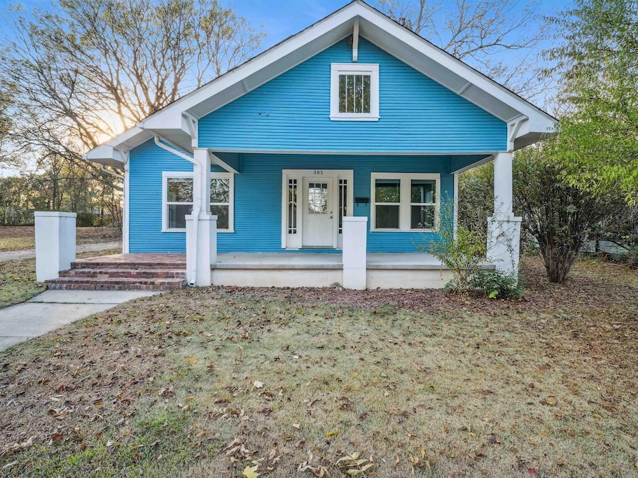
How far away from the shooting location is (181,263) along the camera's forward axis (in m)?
7.51

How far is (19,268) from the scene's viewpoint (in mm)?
9013

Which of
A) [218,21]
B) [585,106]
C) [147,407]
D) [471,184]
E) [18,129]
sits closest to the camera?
[147,407]

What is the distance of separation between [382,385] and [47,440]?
2.30 meters

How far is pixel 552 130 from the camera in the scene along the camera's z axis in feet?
18.7

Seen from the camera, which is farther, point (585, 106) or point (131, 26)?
point (131, 26)

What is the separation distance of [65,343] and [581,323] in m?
6.32

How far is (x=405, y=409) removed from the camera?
2549 millimetres

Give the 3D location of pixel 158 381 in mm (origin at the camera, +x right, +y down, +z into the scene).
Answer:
(-1340, 1191, 3008)

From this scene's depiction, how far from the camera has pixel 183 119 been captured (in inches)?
258

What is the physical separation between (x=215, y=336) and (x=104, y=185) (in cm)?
1723

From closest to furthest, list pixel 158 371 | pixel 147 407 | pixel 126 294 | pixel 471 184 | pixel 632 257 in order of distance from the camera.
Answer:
pixel 147 407 < pixel 158 371 < pixel 126 294 < pixel 471 184 < pixel 632 257

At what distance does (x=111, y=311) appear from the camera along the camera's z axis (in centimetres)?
532

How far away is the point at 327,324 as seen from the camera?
465 cm

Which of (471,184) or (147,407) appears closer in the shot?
(147,407)

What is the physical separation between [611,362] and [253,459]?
138 inches

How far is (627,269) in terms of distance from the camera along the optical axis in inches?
386

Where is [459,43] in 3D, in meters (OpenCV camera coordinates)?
(6.49, -9.04, 16.20)

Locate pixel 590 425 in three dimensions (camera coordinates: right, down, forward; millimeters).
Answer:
(1820, 1255, 2324)

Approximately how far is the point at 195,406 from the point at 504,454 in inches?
81.4

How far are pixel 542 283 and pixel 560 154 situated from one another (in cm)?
423

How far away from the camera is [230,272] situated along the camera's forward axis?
710 centimetres
